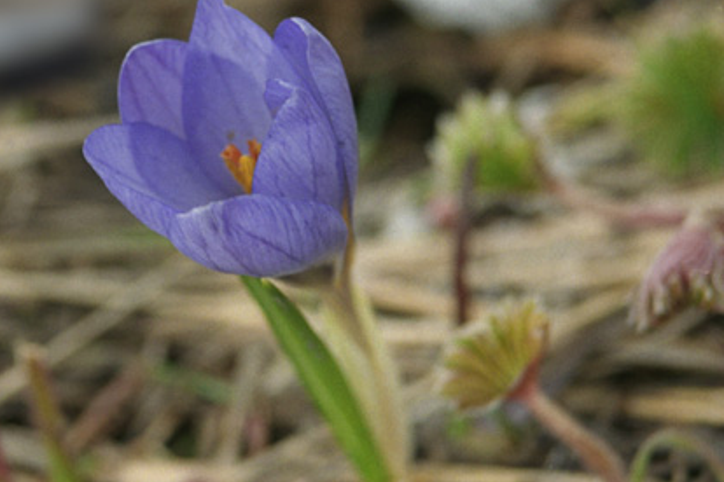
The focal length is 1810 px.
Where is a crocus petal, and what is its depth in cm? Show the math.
Pixel: (324, 86)
Opposite edges: (294, 18), (352, 201)
Size in the image = √((352 - 294)² + (201 - 18)²) = 192 px
Real size ≈ 2.3 cm
Depth = focal length · real size / size in the image = 1810 · 2.3 / 192 = 21.7 cm
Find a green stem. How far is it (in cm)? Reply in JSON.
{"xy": [324, 383], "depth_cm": 22.6}
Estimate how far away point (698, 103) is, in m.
0.299
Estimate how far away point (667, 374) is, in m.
0.270
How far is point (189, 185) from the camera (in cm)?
22.4
